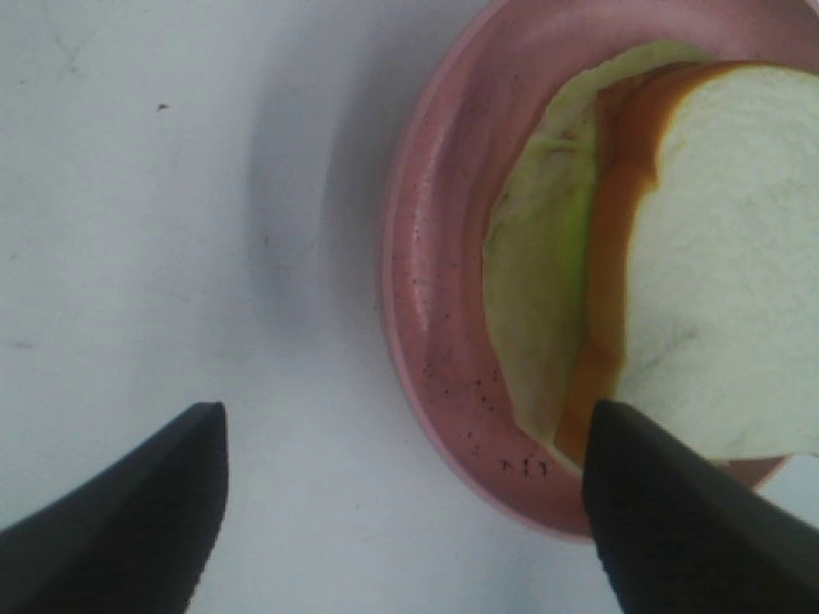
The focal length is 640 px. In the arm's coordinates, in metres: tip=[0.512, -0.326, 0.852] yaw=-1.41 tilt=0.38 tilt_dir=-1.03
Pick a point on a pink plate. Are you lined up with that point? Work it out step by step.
Pink plate: pixel (429, 321)
Spot straight below the gripper: (299, 315)
Gap right in the picture: about 0.043 m
Gap up in the picture: about -0.004 m
Picture right, in the arm's axes = (cos(yaw), sin(yaw)) = (cos(-1.41), sin(-1.41)) = (0.160, -0.987)
Picture up, in the arm's axes = (-sin(yaw), cos(yaw)) = (0.987, 0.160)
Move = gap right * picture right + gap up * picture up = 0.043 * (0.160, -0.987) + (-0.004) * (0.987, 0.160) = (0.003, -0.043) m
Target = tip + move = (0.512, -0.326) + (0.003, -0.043) = (0.515, -0.369) m
Distance to move = sqrt(0.003^2 + (-0.043)^2) = 0.043 m
Lined up (within 0.02 m)? 0.043 >= 0.02, so no
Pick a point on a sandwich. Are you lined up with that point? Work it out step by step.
Sandwich: pixel (653, 283)
Spot straight below the gripper: (299, 315)
Gap right in the picture: about 0.098 m
Gap up in the picture: about 0.015 m
Picture right, in the arm's axes = (cos(yaw), sin(yaw)) = (cos(-1.41), sin(-1.41)) = (0.160, -0.987)
Picture up, in the arm's axes = (-sin(yaw), cos(yaw)) = (0.987, 0.160)
Move = gap right * picture right + gap up * picture up = 0.098 * (0.160, -0.987) + 0.015 * (0.987, 0.160) = (0.030, -0.094) m
Target = tip + move = (0.512, -0.326) + (0.030, -0.094) = (0.542, -0.420) m
Distance to move = sqrt(0.030^2 + (-0.094)^2) = 0.099 m
Lined up (within 0.02 m)? 0.099 >= 0.02, so no
